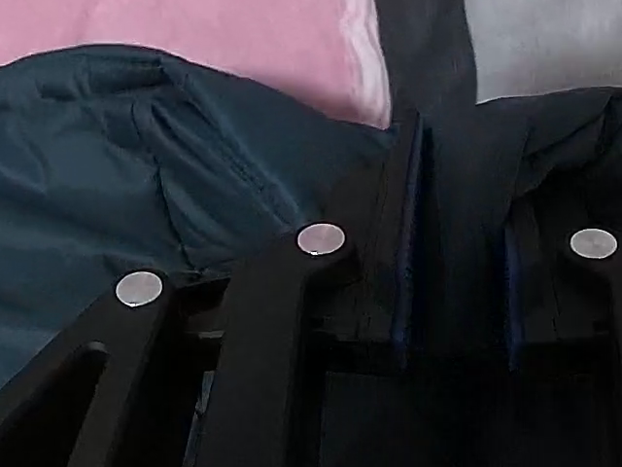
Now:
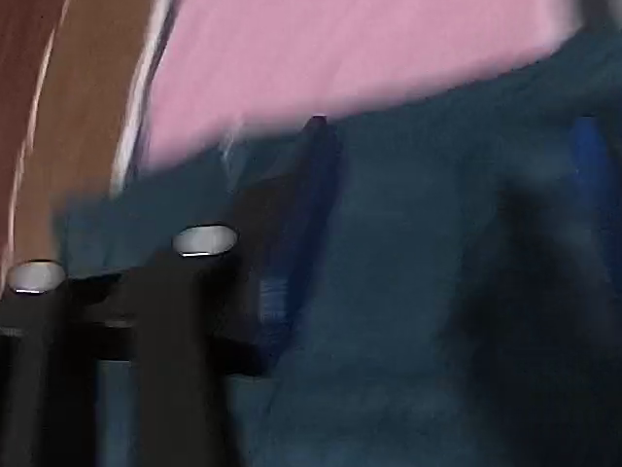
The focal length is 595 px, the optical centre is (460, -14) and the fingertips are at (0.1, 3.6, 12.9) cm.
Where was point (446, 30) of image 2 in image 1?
out of view
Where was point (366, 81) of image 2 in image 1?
[124, 13]
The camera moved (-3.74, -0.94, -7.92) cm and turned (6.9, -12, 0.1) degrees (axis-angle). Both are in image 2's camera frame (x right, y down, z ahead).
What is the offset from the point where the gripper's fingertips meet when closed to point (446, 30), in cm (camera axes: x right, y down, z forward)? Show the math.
Match in image 1: out of view, so can't triangulate
Depth ≈ 28.8 cm
Right of the camera = (x - centre x) · depth / focal length = (446 - 460) · 28.8 / 595 = -0.7 cm
Down from the camera = (y - centre y) · depth / focal length = (30 - (-14)) · 28.8 / 595 = 2.1 cm
From the fingertips = (right, down, depth) - fingertips = (-0.7, 2.1, 28.8) - (0.1, 3.6, 12.9) = (-0.8, -1.5, 15.9) cm
Between the fingers? no
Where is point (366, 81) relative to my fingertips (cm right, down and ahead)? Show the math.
Match in image 1: (124, 13)
Lens distortion: too large to triangulate
Depth ≈ 30.1 cm
Right of the camera = (x - centre x) · depth / focal length = (366 - 460) · 30.1 / 595 = -4.8 cm
Down from the camera = (y - centre y) · depth / focal length = (81 - (-14)) · 30.1 / 595 = 4.8 cm
From the fingertips = (right, down, depth) - fingertips = (-4.8, 4.8, 30.1) - (0.1, 3.6, 12.9) = (-4.9, 1.2, 17.2) cm
Between the fingers? no
